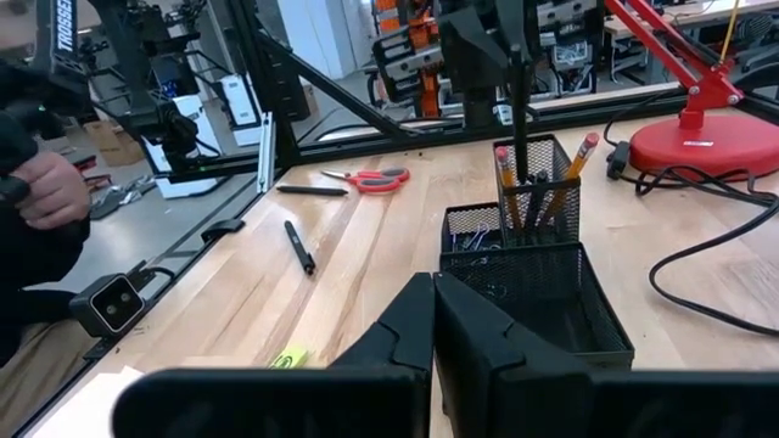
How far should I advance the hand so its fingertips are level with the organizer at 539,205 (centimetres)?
about 18.0 centimeters
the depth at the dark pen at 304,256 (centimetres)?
about 44.1 centimeters
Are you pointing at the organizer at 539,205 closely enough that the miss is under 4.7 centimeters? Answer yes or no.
no
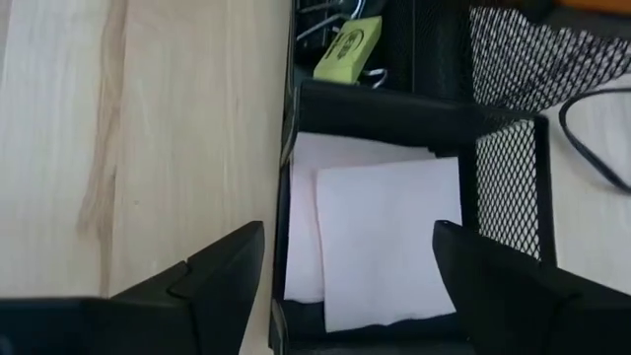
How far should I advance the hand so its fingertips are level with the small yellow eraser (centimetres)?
about 6.3 centimeters
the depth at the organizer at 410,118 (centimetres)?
about 14.0 centimeters
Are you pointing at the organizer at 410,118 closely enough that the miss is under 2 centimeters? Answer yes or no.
no
